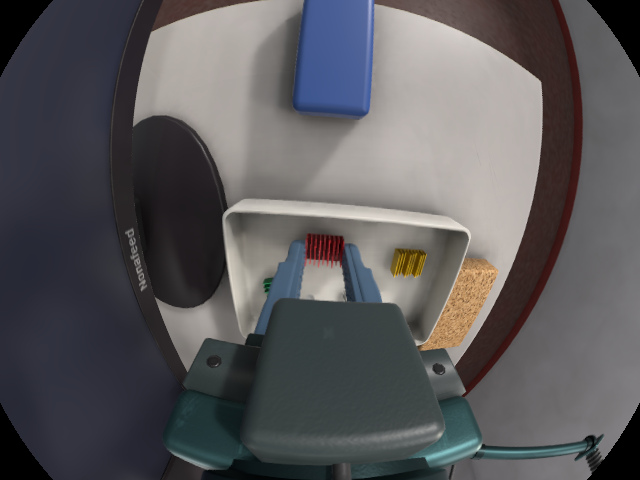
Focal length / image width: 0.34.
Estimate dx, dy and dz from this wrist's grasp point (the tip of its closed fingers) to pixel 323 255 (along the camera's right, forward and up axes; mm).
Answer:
(0, -4, -3)

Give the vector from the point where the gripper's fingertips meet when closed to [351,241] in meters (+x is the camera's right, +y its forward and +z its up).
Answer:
(0.023, 0.012, 0.008)

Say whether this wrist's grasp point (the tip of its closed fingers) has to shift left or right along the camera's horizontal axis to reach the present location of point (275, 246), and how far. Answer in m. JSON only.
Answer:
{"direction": "left", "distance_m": 0.041}

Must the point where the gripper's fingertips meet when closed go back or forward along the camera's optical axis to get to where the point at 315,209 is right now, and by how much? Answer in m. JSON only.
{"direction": "back", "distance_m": 0.022}

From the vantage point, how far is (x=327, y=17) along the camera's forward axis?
0.087 metres

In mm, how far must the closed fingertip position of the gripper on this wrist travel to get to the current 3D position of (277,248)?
43

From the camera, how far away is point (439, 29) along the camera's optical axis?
103 mm

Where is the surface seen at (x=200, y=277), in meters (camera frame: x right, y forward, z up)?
(-0.118, 0.189, -0.037)

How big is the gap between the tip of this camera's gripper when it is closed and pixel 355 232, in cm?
3.1

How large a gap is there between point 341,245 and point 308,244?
26mm

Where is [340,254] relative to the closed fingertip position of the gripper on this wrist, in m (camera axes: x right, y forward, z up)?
(0.013, 0.001, -0.003)

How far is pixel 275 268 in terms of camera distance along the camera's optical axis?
0.192 m

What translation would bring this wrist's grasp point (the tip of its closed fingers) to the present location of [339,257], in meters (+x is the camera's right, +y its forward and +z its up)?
(0.013, 0.005, -0.005)

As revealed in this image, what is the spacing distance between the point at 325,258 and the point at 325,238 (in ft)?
0.071

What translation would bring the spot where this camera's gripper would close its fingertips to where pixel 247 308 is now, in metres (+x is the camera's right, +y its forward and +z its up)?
(-0.076, 0.034, -0.060)

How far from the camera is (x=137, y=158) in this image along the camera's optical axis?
0.461ft

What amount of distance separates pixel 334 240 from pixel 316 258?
2.6 cm

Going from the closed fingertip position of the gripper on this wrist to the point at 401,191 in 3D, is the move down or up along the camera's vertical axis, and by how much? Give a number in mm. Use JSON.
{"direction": "up", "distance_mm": 49}

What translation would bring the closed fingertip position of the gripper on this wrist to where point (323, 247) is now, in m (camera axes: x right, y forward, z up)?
(0.000, 0.002, 0.003)

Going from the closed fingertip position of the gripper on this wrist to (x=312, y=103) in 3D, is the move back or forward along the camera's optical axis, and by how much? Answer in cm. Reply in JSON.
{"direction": "back", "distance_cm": 5.5}
